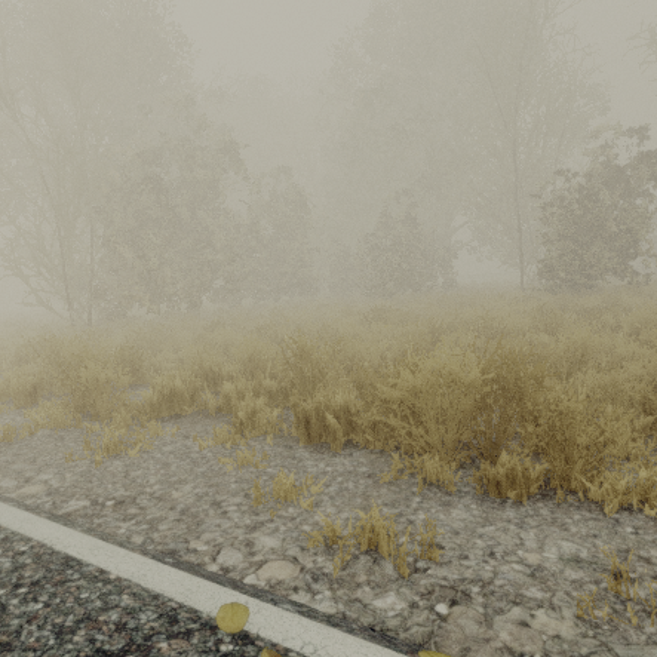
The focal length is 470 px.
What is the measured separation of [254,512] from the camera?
266 cm

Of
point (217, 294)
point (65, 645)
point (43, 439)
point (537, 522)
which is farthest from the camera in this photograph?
point (217, 294)

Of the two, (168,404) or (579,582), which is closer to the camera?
(579,582)

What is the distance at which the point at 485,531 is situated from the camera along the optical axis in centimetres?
242

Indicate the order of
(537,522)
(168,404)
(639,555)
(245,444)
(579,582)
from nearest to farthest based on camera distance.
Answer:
1. (579,582)
2. (639,555)
3. (537,522)
4. (245,444)
5. (168,404)

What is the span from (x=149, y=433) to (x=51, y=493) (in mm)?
1282

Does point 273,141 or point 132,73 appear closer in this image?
point 132,73

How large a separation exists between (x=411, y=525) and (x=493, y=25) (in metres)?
19.2

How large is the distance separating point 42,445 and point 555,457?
4010 mm

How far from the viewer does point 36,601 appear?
163cm

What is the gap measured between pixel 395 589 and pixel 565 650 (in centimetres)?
60

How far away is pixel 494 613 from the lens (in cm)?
183

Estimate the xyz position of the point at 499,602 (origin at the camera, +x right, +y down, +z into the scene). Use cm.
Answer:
(65, 107, 189)

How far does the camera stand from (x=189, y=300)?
16.2m

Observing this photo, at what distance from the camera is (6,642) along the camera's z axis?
1.41 metres

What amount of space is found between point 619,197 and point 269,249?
12.8 meters

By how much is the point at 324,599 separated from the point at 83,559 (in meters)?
1.04

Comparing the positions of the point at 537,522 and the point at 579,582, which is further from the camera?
the point at 537,522

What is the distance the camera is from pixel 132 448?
3.80m

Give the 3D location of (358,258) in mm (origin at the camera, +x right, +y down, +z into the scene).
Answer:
(1135, -2896, 20240)

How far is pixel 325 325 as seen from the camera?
892cm

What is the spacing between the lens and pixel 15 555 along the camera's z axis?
195cm
